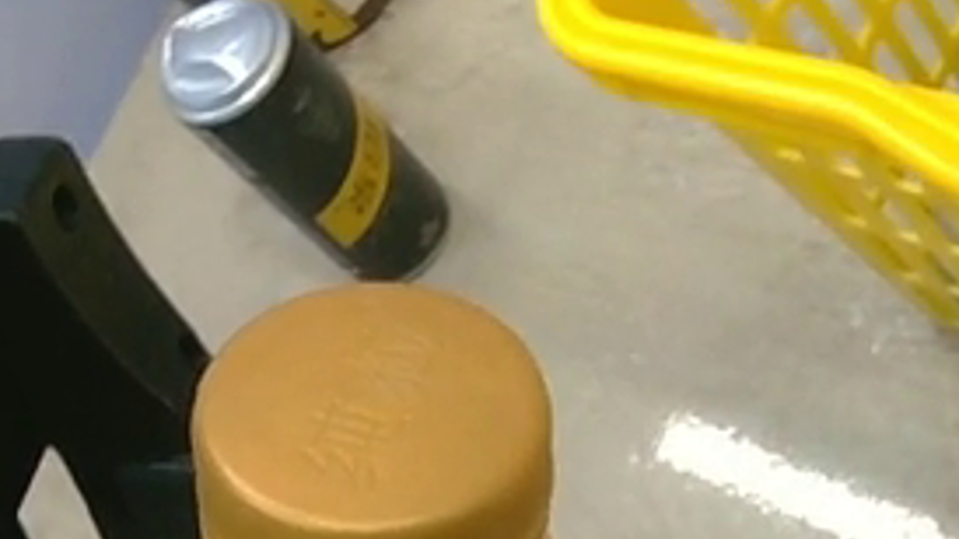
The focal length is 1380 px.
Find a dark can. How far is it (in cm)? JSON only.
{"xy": [246, 78], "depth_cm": 49.2}
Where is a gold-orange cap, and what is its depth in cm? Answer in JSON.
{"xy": [379, 418], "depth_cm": 14.9}
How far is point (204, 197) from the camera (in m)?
0.696
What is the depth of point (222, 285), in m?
0.671
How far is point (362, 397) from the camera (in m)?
0.151
